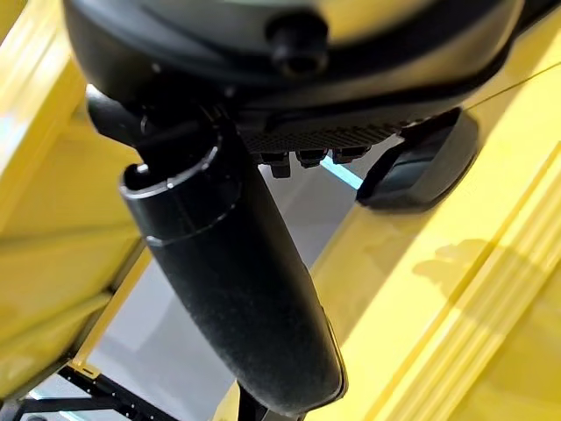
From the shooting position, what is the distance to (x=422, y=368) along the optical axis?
21.6 cm

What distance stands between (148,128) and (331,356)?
0.090 metres

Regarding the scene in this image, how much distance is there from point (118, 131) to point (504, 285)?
0.278 m

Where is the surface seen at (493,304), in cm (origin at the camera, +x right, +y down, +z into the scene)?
(17.4, 7.2, 21.5)

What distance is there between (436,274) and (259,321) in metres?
0.242

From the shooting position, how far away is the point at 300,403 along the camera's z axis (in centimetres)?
8.9

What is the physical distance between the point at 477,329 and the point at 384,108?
23.8 centimetres

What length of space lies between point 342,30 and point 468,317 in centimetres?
24.8

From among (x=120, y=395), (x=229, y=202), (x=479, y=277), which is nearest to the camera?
(x=229, y=202)

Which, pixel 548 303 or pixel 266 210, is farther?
pixel 548 303

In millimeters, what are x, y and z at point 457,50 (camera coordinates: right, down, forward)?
(34, -32, 51)

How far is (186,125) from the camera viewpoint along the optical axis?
0.059 meters

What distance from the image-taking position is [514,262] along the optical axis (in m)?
0.213

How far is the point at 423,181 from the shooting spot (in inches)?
12.67

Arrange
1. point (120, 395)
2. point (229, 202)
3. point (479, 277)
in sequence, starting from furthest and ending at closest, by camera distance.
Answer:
1. point (120, 395)
2. point (479, 277)
3. point (229, 202)

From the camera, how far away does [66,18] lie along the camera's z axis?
0.049 metres

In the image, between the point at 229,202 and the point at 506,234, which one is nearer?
the point at 229,202

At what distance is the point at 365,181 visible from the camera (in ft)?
1.803

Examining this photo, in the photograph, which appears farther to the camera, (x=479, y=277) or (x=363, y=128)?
(x=479, y=277)

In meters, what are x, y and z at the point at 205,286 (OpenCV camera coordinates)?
(-0.019, 0.017, 0.067)

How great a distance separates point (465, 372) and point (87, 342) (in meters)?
0.782

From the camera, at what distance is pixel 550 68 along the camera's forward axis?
278 mm

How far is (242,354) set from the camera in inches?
3.06
